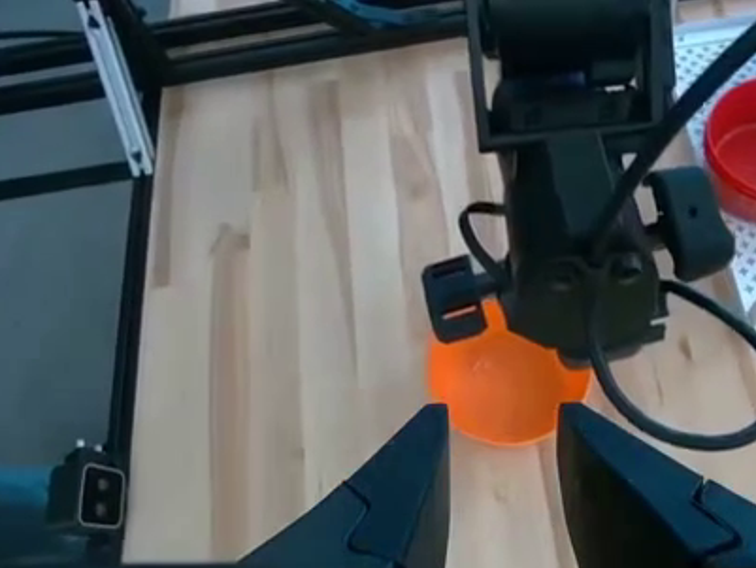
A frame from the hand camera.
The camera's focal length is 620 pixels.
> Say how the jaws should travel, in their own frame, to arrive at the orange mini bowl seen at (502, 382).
Right: 2.4 cm; down: 15.0 cm; forward: 34.1 cm
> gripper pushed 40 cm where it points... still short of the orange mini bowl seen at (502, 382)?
No
